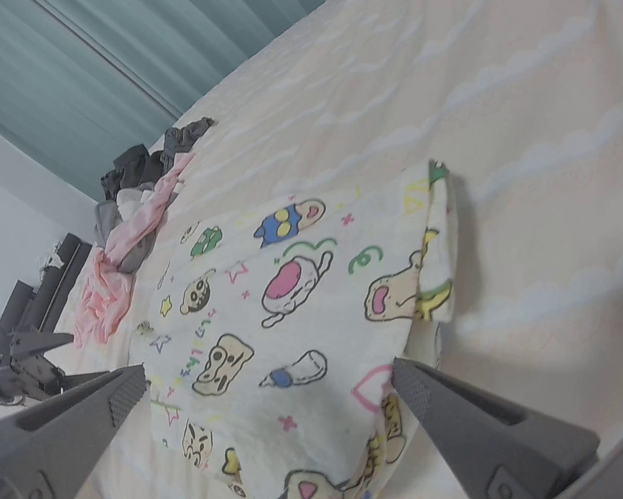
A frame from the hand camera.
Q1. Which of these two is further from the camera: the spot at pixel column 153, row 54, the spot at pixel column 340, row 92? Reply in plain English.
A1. Ranking the spot at pixel column 153, row 54 and the spot at pixel column 340, row 92 by depth, the farther comes out as the spot at pixel column 153, row 54.

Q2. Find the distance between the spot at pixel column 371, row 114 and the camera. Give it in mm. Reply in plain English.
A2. The spot at pixel column 371, row 114 is at a depth of 250 mm.

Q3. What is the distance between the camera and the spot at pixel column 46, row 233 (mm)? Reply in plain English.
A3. Measured from the camera, the spot at pixel column 46, row 233 is 1728 mm away.

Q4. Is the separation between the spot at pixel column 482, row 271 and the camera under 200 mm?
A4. yep

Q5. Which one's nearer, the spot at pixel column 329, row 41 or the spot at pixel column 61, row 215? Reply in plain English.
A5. In the comparison between the spot at pixel column 329, row 41 and the spot at pixel column 61, row 215, the closer to the camera is the spot at pixel column 329, row 41.

